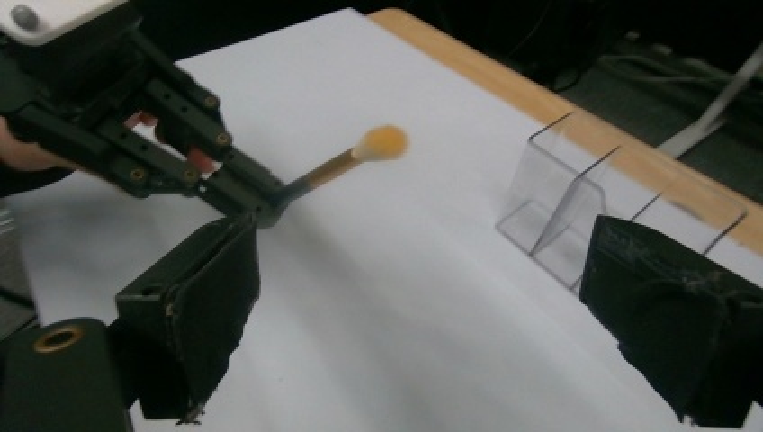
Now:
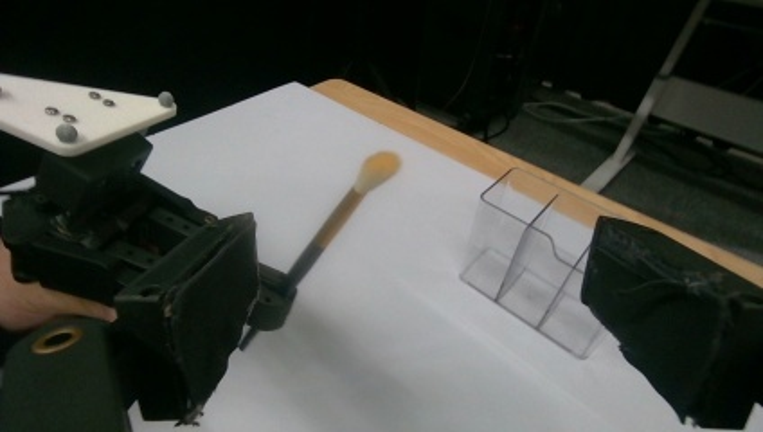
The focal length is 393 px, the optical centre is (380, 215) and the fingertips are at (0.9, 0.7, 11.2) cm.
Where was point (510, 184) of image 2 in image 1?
[564, 132]
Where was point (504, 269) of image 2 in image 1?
[544, 222]
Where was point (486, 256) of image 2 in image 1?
[528, 208]
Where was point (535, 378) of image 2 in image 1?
[560, 338]
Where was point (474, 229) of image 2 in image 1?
[517, 177]
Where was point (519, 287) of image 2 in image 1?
[558, 243]
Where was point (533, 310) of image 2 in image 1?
[570, 269]
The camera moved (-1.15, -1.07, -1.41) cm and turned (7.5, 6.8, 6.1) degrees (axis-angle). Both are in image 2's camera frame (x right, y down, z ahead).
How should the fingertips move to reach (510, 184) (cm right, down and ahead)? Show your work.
Match in image 1: (564, 132)
Lens distortion: small, but the parallax is too slight for a reliable depth
Estimated depth ≈ 34.1 cm
Right of the camera = (x - centre x) * depth / focal length = (510 - 380) * 34.1 / 393 = 11.3 cm
Down from the camera = (y - centre y) * depth / focal length = (184 - 215) * 34.1 / 393 = -2.7 cm
From the fingertips = (right, down, depth) - fingertips = (11.3, -2.7, 34.1) - (0.9, 0.7, 11.2) = (10.4, -3.4, 22.9) cm
Would the fingertips close on that exact spot? no
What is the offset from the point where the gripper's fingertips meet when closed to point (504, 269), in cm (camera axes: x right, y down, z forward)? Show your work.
Match in image 1: (544, 222)
Lens distortion: small
Without the rotation = (544, 222) rotated by (-7.5, -6.8, -6.1) degrees = (495, 258)
Disparity in y = 258 - 269 = -11 px
Pixels from centre = 258 - 215 = 43 px
Depth = (focal length * move down - pixels from centre * move ahead) / disparity = (393 * (-1.07) - 43 * (-1.41)) / (-11) = (-420.51 - (-60.63)) / (-11) = -359.88 / (-11) = 32.7 cm
Right of the camera = (x - centre x) * depth / focal length = (504 - 380) * 32.7 / 393 = 10.3 cm
Down from the camera = (y - centre y) * depth / focal length = (269 - 215) * 32.7 / 393 = 4.5 cm
From the fingertips = (right, down, depth) - fingertips = (10.3, 4.5, 32.7) - (0.9, 0.7, 11.2) = (9.4, 3.8, 21.5) cm
Would the fingertips close on that exact spot? no
